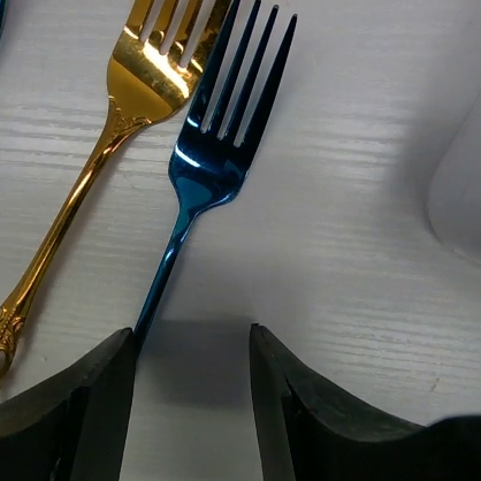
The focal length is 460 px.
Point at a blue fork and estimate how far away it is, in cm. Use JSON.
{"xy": [210, 166], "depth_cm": 14.2}
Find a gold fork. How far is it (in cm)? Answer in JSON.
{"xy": [149, 83], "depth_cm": 13.8}
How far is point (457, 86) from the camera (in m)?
0.13
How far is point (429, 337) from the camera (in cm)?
15.4
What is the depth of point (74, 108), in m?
0.14
